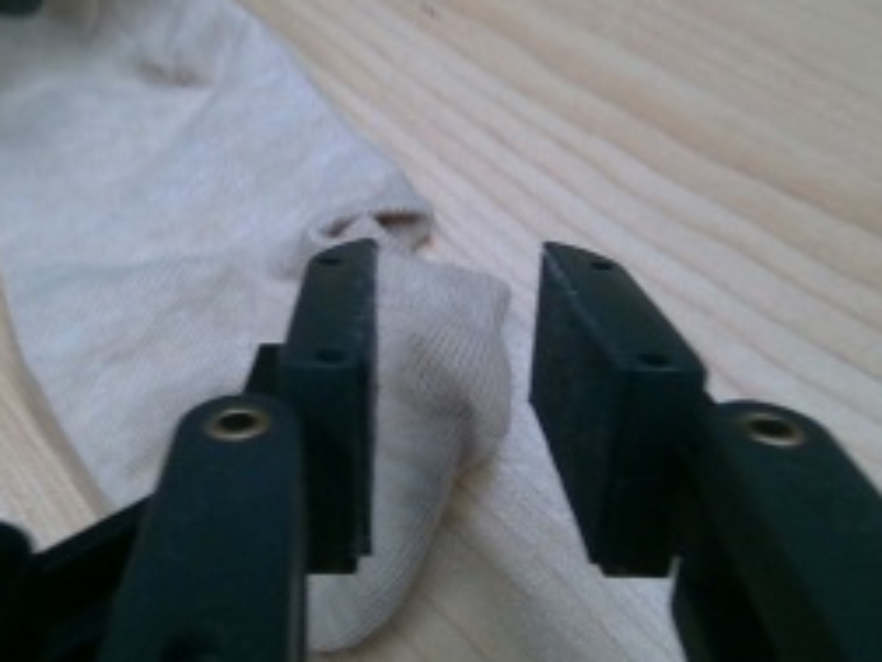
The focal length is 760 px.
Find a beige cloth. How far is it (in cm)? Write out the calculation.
Pixel: (176, 173)
Opposite edges: (64, 425), (362, 144)
Apparent size = sqrt((362 - 64)**2 + (425 - 144)**2) = 410 px
Real size ~ 8.5 cm
Distance from the camera = focal length * real size / apparent size = 760 * 8.5 / 410 = 15.8 cm
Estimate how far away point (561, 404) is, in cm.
8.9
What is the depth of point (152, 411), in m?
0.126
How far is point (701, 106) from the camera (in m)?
0.185
